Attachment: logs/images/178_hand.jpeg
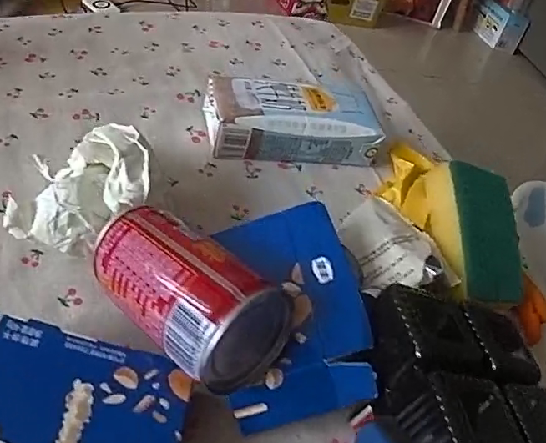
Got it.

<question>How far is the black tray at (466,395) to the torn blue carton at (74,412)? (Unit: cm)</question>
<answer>16 centimeters</answer>
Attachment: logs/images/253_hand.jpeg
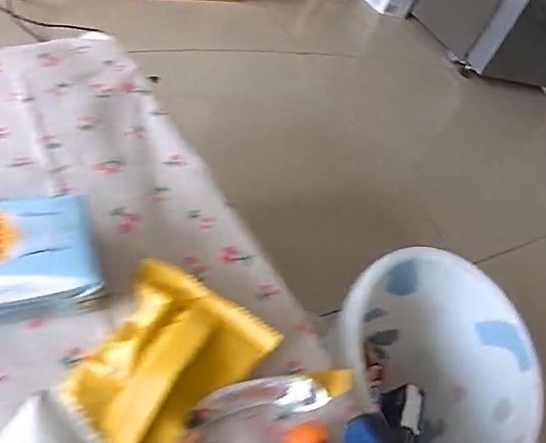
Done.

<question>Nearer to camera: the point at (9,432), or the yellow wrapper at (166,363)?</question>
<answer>the point at (9,432)</answer>
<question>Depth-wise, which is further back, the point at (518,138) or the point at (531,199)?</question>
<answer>the point at (518,138)</answer>
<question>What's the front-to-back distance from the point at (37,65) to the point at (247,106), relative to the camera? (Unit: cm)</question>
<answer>61 centimeters</answer>
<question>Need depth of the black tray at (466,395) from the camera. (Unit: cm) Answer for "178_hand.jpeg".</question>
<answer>19 centimeters</answer>
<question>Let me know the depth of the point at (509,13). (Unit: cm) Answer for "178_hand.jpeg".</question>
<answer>155 centimeters</answer>
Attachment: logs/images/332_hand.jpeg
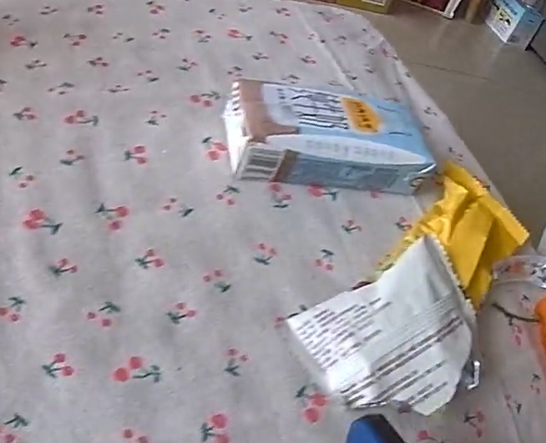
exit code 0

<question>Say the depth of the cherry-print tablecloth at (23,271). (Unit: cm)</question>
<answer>21 centimeters</answer>
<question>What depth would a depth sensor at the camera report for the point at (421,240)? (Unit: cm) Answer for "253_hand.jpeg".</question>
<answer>90 centimeters</answer>
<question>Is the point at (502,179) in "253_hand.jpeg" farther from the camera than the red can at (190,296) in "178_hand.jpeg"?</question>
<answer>yes</answer>
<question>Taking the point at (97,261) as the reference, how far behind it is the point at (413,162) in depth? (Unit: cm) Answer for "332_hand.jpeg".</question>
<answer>7 centimeters</answer>
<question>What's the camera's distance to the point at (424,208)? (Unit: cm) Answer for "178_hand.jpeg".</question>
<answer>33 centimeters</answer>
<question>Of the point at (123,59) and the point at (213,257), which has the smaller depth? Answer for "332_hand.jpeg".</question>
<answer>the point at (213,257)</answer>
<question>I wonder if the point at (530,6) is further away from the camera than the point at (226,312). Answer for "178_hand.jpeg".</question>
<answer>yes</answer>
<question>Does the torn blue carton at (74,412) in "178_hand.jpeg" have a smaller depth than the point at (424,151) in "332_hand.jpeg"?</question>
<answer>yes</answer>
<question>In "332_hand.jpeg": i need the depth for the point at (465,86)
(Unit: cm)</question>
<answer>120 centimeters</answer>
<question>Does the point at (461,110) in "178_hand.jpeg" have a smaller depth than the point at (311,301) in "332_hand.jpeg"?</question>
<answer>no</answer>
